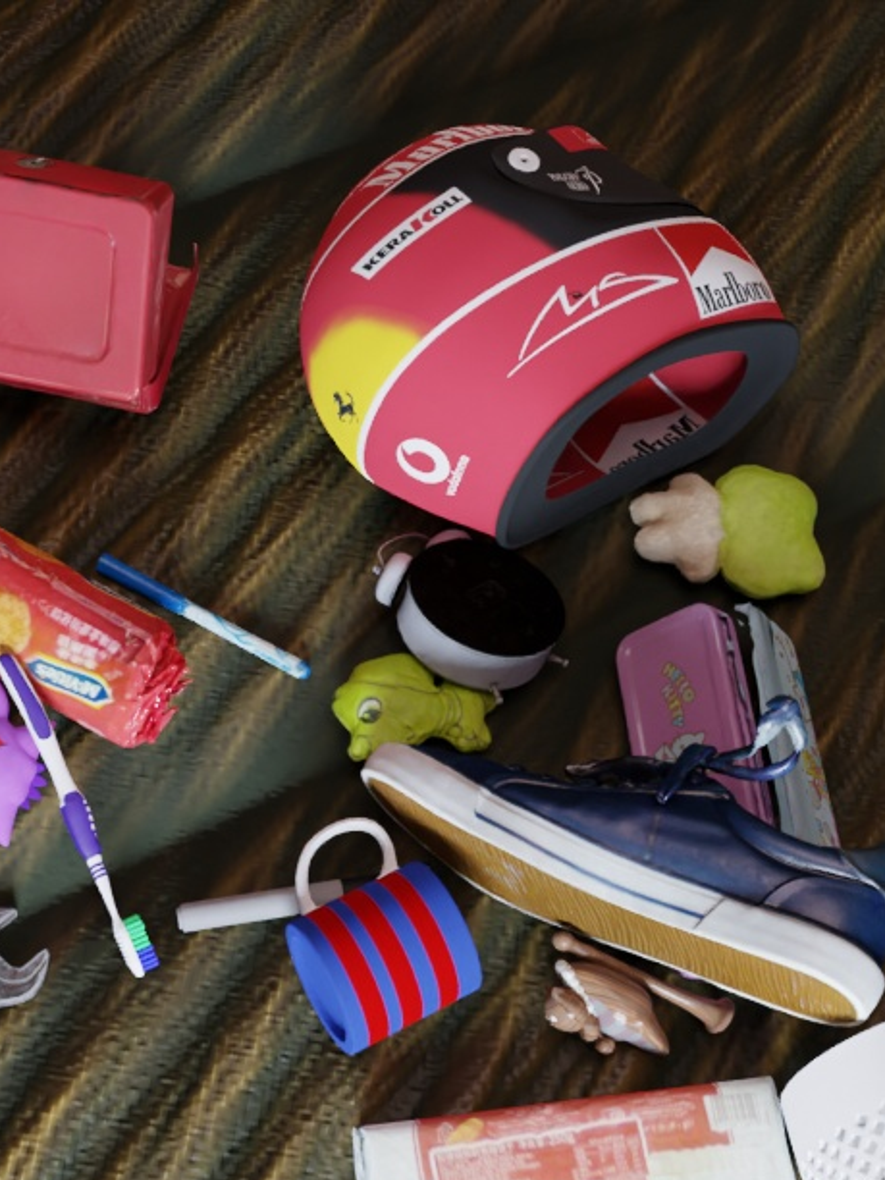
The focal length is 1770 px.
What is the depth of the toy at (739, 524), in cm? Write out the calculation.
Endpoints: (628, 512), (818, 512)
Real size ≈ 11.6 cm
Size in the image = 818 - 628 = 190 px
Depth = focal length × real size / size in the image = 1770 × 11.6 / 190 = 108.1 cm
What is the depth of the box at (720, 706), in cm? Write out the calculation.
Endpoints: (748, 603), (748, 812)
Real size ≈ 11.9 cm
Size in the image = 812 - 603 = 209 px
Depth = focal length × real size / size in the image = 1770 × 11.9 / 209 = 100.8 cm
